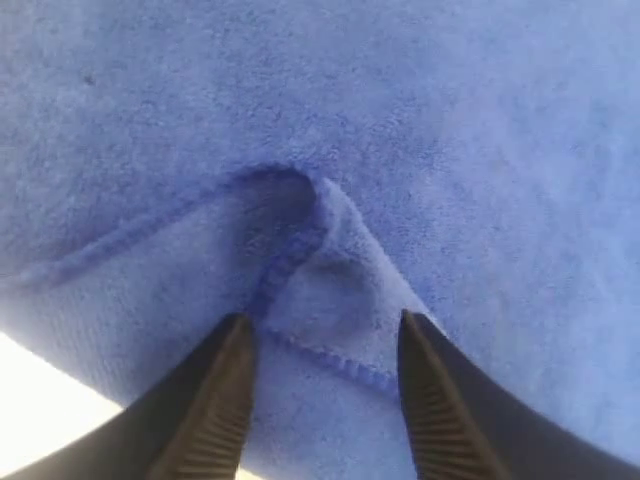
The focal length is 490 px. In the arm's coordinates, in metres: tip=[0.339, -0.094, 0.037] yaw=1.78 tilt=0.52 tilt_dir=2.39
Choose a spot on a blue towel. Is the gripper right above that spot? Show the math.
Blue towel: pixel (474, 125)
Where the gripper would land: (299, 331)
Offset right in the picture ≈ 0.056 m
Offset up in the picture ≈ 0.059 m
Picture right, in the arm's axes = (cos(yaw), sin(yaw)) = (cos(1.78), sin(1.78)) = (-0.208, 0.978)
Picture up, in the arm's axes = (-sin(yaw), cos(yaw)) = (-0.978, -0.208)
Move = offset right * picture right + offset up * picture up = 0.056 * (-0.208, 0.978) + 0.059 * (-0.978, -0.208) = (-0.069, 0.042) m
Goal = tip + move = (0.339, -0.094) + (-0.069, 0.042) = (0.270, -0.052) m
Distance to move = sqrt((-0.069)^2 + 0.042^2) = 0.081 m
Lined up (within 0.02 m)? 0.081 >= 0.02, so no
